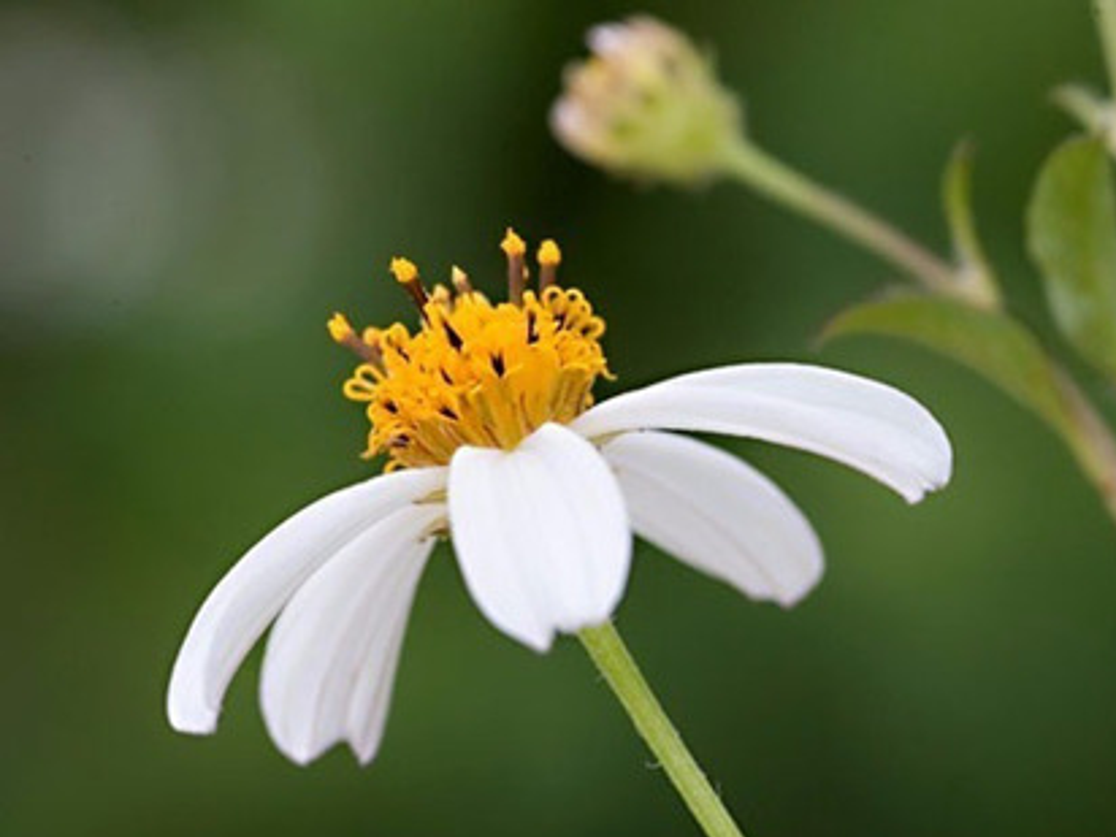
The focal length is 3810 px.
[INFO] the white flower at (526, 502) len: 1.1 inches.
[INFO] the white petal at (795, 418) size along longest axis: 0.5 inches.
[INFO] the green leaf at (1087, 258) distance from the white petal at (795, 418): 1.5 inches.
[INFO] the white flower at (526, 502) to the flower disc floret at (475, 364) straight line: 0.6 inches.
